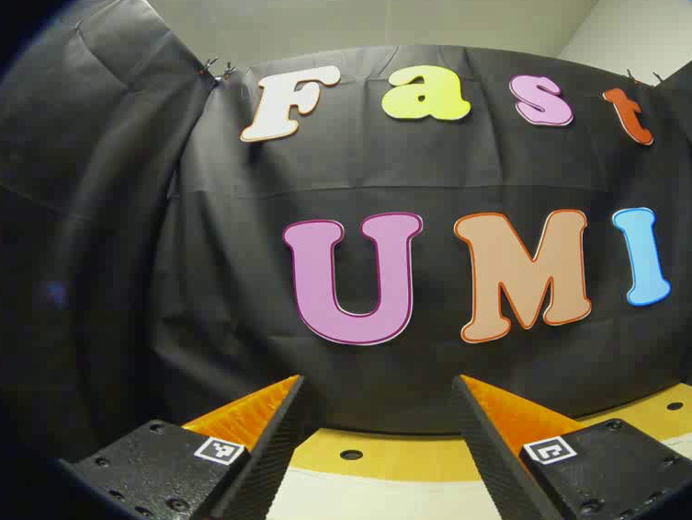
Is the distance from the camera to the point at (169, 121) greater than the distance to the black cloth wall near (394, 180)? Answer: yes
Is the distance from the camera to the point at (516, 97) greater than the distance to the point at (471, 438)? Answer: yes
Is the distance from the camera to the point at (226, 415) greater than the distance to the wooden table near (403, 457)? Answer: no
